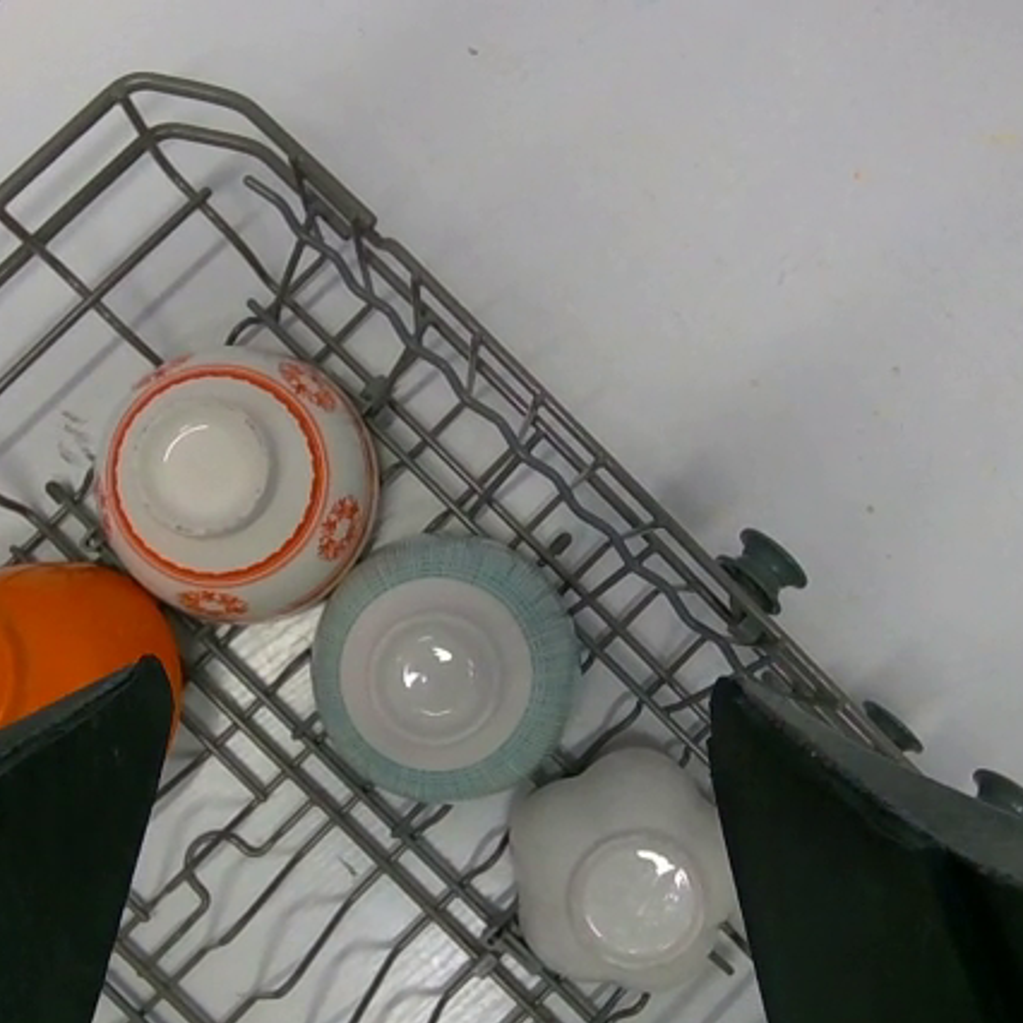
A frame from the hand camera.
In the image, to move the pale green bowl at (443, 666) to the white round bowl at (623, 865), is the direction down or up? down
Someone wants to drag the white round bowl at (623, 865) to the orange bowl at (10, 673). Do they drag it right or left in the picture? left
If the white round bowl at (623, 865) were picked up and set down at the red-patterned bowl at (234, 481), which way would it have moved across the image: left or right? left
is the pale green bowl at (443, 666) left or right of the orange bowl at (10, 673) in this picture? right
Take the orange bowl at (10, 673) as the reference point: in the frame, is the white round bowl at (623, 865) up or down from it? down
Is the 2 in finger gap wide enough to fit the pale green bowl at (443, 666)? No
vertically in the picture, does the pale green bowl at (443, 666) go down or up to reach the red-patterned bowl at (234, 481)? up
